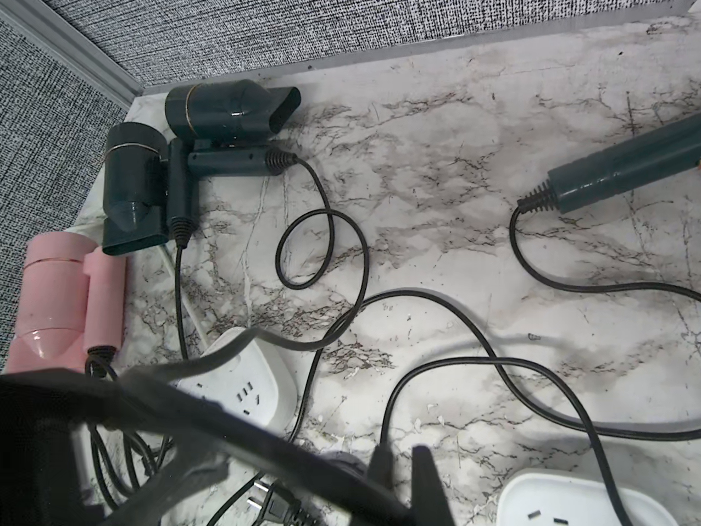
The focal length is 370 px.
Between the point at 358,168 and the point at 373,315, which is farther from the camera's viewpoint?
the point at 358,168

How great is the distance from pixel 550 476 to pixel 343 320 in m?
0.198

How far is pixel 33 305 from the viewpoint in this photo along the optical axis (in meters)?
0.460

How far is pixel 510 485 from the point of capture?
0.214 meters

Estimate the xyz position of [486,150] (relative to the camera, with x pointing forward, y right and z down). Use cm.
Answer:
(33.6, 13.1, -10.0)

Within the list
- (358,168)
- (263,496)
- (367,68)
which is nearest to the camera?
(263,496)

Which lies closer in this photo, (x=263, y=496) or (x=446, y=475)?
(x=446, y=475)

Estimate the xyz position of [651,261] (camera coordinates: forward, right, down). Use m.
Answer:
(0.239, 0.220, -0.001)

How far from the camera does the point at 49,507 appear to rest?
123mm

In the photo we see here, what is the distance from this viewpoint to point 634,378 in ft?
0.729

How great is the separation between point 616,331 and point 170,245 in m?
0.488

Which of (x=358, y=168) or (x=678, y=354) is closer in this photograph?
(x=678, y=354)

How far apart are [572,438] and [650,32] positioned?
0.336 metres

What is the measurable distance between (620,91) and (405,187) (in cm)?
20.9

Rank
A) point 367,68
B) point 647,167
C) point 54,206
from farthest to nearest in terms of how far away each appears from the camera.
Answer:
point 54,206 > point 367,68 > point 647,167

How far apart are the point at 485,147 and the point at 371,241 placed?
0.139 m

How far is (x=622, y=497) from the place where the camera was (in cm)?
18.5

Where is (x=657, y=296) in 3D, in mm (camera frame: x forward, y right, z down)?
(231, 217, 22)

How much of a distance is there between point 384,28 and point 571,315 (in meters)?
0.377

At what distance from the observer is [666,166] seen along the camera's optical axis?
23.1 cm

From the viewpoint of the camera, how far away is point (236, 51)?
574 millimetres

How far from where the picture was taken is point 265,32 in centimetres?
52.4

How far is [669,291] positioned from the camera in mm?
220
